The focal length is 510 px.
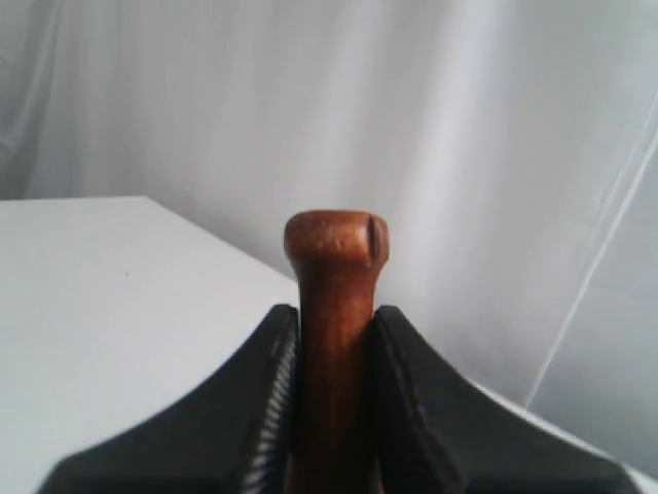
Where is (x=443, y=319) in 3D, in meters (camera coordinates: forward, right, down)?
(0.691, 0.157, 0.127)

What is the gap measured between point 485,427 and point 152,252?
77.4 cm

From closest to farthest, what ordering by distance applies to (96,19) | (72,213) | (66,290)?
(66,290) < (72,213) < (96,19)

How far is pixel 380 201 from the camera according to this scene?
728 mm

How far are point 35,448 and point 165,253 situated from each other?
1.409 ft

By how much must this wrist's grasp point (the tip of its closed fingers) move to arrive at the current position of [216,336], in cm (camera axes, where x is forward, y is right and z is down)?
(46.6, -13.1, 9.3)

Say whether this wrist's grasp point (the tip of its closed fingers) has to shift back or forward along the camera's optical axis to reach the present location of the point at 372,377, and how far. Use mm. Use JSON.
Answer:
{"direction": "back", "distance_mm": 37}

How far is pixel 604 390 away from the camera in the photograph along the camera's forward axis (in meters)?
0.581

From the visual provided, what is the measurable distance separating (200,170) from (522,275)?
2.021ft

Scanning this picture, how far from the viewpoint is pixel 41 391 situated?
0.439 m

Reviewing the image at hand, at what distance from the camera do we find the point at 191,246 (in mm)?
840

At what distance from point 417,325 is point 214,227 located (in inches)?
17.44

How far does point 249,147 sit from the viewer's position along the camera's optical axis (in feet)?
2.891

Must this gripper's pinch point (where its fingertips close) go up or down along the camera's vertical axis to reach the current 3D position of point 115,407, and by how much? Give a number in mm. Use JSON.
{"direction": "down", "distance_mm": 121}

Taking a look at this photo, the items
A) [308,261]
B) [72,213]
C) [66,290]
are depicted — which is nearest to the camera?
[308,261]

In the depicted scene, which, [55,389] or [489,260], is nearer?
[55,389]

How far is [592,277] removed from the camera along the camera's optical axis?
1.886 feet

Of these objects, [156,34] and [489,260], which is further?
[156,34]

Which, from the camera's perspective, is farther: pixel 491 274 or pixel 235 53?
pixel 235 53

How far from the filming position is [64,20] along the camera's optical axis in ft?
4.072

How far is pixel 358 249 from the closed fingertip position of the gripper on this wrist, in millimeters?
31

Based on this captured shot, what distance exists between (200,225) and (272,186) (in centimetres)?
21.1

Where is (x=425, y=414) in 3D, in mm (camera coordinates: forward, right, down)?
(70, 13, 26)

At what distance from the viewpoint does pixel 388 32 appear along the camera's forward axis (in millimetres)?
692

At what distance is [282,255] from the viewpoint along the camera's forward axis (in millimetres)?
861

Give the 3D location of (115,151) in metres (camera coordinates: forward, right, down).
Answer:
(1.155, -0.481, -0.169)

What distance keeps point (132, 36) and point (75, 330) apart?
2.470ft
